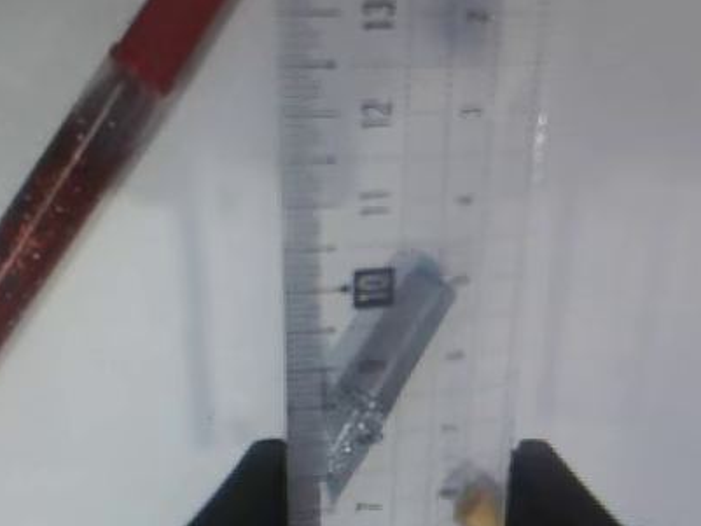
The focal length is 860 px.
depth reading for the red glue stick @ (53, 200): 0.178 m
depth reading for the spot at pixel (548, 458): 0.110 m
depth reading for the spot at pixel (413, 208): 0.111 m
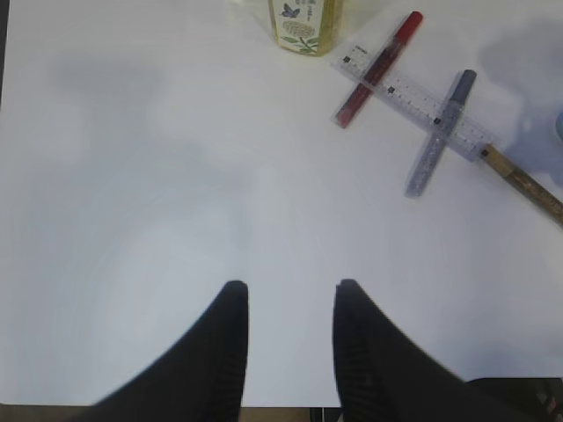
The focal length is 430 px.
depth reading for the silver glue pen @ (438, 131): 0.397 m
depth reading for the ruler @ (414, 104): 0.407 m
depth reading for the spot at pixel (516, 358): 0.375 m
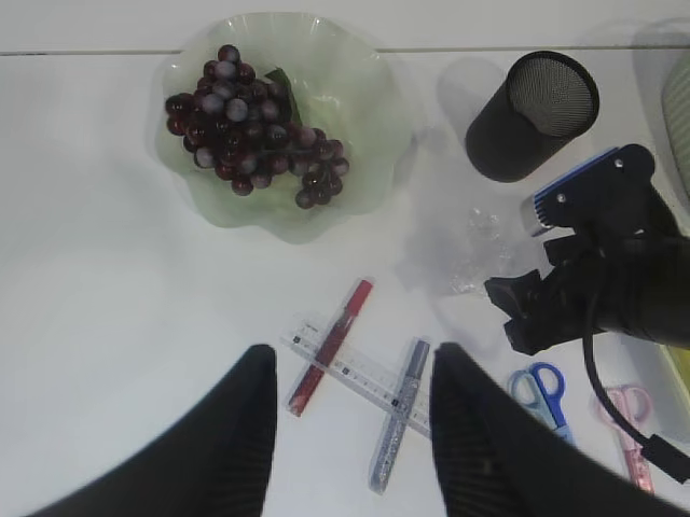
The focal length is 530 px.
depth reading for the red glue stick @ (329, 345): 0.465 m
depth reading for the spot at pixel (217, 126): 0.431 m
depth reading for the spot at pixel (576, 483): 0.068 m
